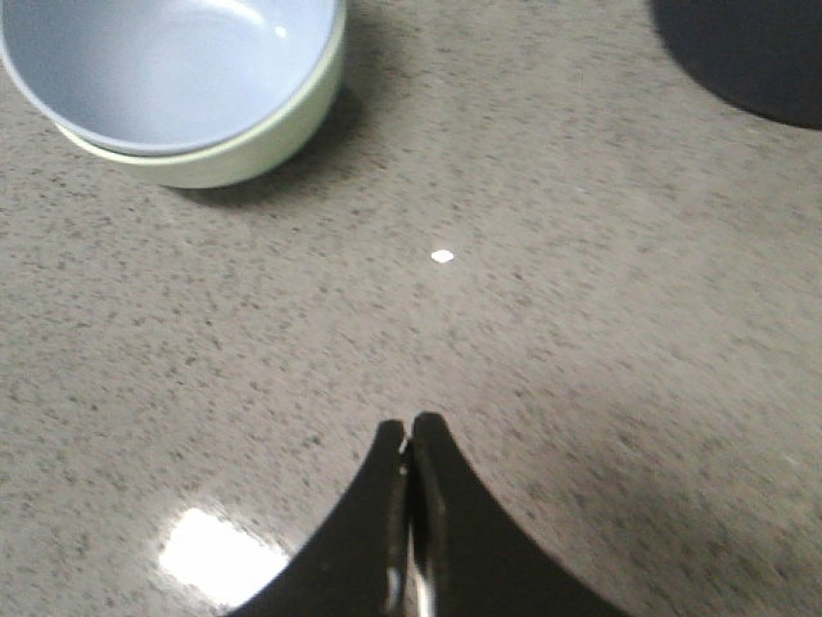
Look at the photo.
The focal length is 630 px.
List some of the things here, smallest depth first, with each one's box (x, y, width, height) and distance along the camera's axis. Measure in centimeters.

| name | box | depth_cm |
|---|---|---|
| black round object | [651, 0, 171, 129] | 25.3 |
| light green bowl | [57, 0, 290, 188] | 25.6 |
| white bowl | [0, 0, 340, 156] | 29.6 |

